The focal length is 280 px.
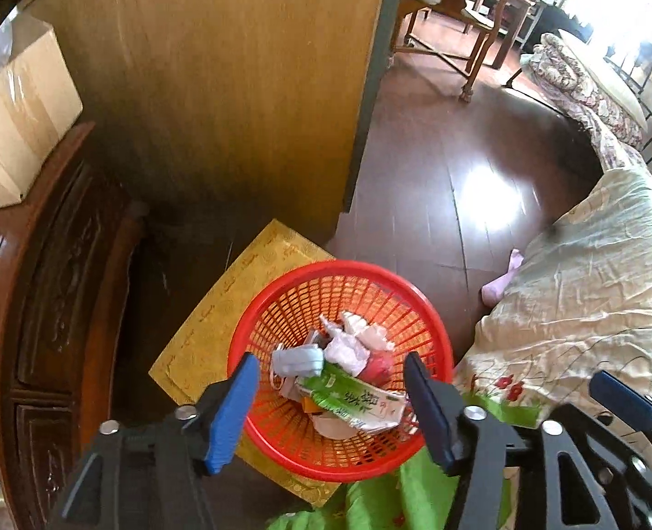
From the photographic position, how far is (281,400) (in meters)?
0.341

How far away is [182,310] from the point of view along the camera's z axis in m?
0.595

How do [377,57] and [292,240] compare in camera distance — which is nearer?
[377,57]

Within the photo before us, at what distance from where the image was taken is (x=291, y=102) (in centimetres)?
34.9

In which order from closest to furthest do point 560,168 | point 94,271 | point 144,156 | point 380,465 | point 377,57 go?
point 380,465 → point 377,57 → point 94,271 → point 144,156 → point 560,168

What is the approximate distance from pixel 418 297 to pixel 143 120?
49.3cm

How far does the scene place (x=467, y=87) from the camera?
3.302 feet

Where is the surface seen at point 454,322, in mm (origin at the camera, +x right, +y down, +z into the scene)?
(308, 134, 617)

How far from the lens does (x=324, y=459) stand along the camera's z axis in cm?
23.2

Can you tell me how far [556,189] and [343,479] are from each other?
1280 millimetres

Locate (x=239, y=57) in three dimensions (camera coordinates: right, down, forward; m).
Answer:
(-0.111, -0.266, 0.277)

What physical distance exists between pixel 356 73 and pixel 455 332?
1.884 feet

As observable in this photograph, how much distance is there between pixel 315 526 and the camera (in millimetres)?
248

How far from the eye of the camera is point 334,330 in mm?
345

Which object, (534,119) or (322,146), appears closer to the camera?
(322,146)

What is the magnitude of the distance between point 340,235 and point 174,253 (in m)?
0.429

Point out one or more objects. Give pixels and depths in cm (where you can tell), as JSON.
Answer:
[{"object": "blue face mask", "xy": [298, 361], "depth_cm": 31.2}, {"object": "green wrapper", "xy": [354, 397], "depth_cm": 29.8}, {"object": "red mesh basket", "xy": [285, 451]}, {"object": "yellow mat", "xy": [203, 335], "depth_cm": 41.7}, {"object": "dark carved wooden cabinet", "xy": [47, 304]}, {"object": "wooden panel", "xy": [221, 89], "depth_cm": 32.1}]

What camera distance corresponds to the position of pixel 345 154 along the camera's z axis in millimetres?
439
